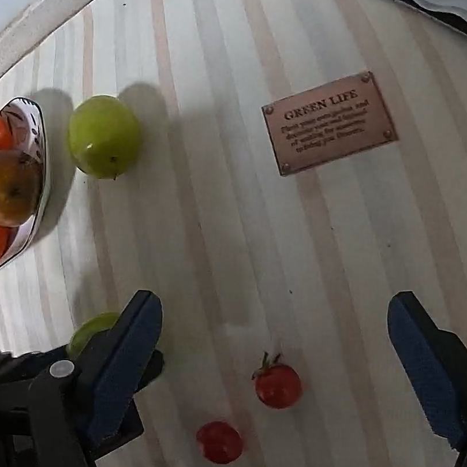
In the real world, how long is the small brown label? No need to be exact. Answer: Roughly 7 centimetres
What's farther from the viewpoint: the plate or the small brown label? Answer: The plate
